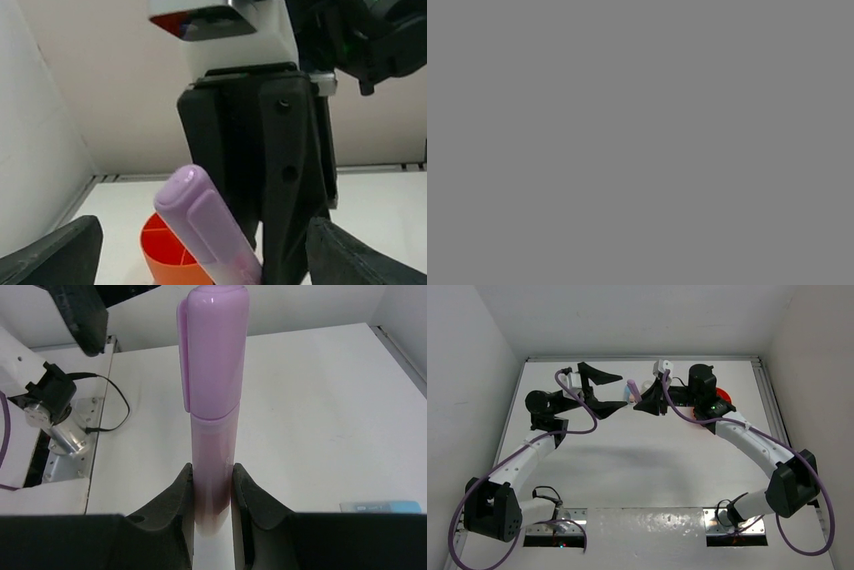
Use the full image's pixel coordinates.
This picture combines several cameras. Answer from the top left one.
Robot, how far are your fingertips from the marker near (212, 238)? The marker near (212, 238) lies roughly 21 mm from the fingertips.
